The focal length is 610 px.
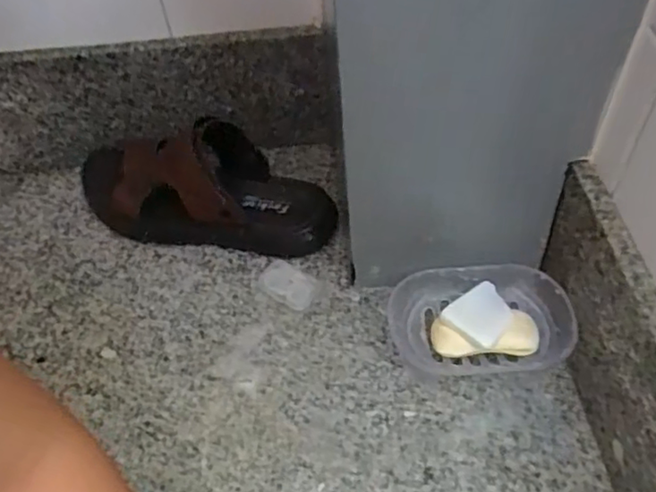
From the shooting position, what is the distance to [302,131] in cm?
71.1

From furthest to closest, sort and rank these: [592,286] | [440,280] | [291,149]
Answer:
[291,149] > [440,280] > [592,286]

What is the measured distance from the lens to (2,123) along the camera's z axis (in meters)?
0.667

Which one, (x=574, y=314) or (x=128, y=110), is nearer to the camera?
(x=574, y=314)

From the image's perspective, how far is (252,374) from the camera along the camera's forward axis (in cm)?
54.8

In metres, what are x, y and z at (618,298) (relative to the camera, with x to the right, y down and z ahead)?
(0.210, 0.038, 0.437)

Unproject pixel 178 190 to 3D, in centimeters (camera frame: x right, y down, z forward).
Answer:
(-15.4, -5.7, 62.3)

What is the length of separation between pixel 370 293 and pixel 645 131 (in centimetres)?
28.0

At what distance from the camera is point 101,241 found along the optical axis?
2.135 ft

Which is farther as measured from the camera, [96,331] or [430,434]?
[96,331]

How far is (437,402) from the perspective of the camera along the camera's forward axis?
0.525 metres

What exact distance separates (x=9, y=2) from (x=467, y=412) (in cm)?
57.0

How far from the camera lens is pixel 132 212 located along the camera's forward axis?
62.6 cm

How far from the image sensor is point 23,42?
60.5 centimetres

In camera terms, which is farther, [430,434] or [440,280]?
[440,280]

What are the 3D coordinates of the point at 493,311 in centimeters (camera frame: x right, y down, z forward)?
(14.3, 5.7, 52.2)

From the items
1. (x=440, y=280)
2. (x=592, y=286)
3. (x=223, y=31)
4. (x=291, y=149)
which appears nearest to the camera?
(x=592, y=286)

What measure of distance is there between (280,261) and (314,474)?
0.214 m

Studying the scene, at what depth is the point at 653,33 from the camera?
15.28 inches

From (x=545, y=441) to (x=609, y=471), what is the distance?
5.1cm

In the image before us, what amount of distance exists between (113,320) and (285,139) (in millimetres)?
289

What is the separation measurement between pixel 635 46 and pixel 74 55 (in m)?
0.514

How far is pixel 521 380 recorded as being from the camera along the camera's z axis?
536 millimetres
